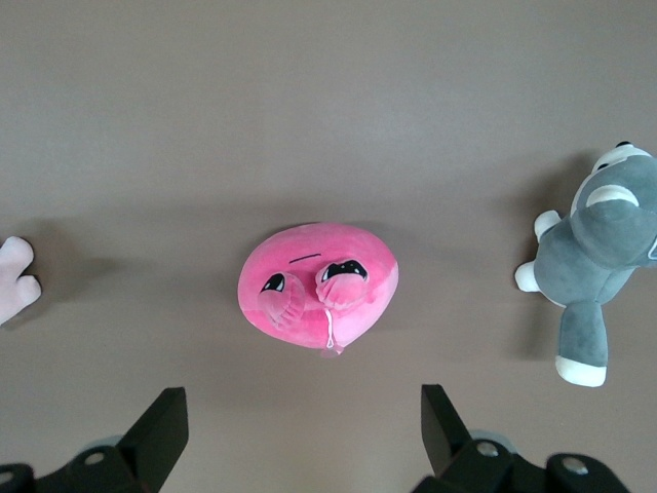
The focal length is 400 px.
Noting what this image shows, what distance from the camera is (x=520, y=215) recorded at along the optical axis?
0.526 m

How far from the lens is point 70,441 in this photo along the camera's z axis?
61.6cm

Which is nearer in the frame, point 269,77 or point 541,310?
point 269,77

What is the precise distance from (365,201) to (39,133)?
44.1 cm

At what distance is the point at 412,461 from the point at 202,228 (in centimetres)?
47.1

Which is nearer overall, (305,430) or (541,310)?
(541,310)

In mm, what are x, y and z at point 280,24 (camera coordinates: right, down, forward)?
(-62, -276, 486)

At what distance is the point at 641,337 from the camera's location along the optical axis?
0.559 meters

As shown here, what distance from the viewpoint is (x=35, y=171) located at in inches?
20.86

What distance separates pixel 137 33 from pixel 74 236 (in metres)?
0.283

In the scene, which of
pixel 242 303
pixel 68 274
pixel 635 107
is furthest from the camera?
pixel 68 274

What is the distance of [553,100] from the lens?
0.496 m

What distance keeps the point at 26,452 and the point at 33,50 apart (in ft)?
1.947

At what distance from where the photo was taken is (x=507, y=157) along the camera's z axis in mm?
512

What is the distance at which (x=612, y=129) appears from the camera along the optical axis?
0.500m

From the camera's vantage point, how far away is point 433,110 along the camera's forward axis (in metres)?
0.502

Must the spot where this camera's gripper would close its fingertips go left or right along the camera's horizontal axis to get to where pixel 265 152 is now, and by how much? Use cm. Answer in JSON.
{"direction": "left", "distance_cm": 7.5}

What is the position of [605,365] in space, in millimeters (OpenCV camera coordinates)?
(312, 133, 447)

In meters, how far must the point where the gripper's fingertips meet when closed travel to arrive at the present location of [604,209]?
0.359

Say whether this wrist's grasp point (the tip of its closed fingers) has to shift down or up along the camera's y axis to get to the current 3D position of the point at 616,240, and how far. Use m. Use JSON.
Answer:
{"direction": "up", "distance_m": 0.067}

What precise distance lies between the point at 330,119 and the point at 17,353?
0.571m

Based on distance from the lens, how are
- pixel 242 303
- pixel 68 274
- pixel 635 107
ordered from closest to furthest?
pixel 242 303, pixel 635 107, pixel 68 274

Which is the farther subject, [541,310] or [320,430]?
[320,430]

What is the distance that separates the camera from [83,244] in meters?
0.550

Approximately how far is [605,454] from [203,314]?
639 mm

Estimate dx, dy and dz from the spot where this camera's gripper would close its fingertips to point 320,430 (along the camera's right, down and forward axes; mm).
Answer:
(-5, 218, 438)

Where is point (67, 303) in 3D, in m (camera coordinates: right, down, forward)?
(-0.381, 0.080, 0.568)
